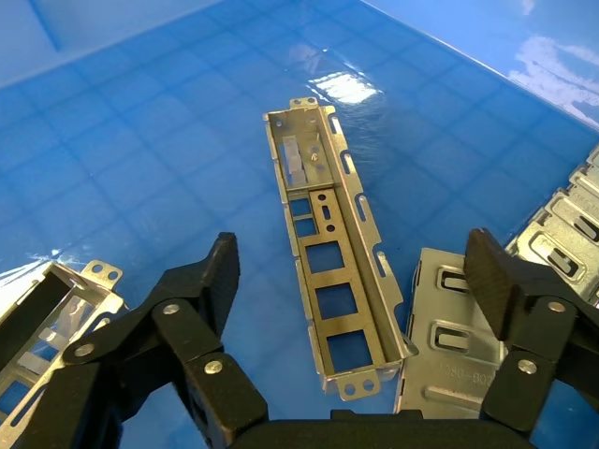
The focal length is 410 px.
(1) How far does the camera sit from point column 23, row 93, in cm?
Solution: 26.8 centimeters
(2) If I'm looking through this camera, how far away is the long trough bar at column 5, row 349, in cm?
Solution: 15.5 centimeters
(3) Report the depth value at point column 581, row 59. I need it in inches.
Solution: 8.6 inches
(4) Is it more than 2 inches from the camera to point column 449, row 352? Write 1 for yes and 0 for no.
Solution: 1
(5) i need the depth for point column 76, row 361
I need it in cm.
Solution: 9.7 centimeters
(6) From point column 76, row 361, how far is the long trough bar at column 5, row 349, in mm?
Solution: 81 millimeters
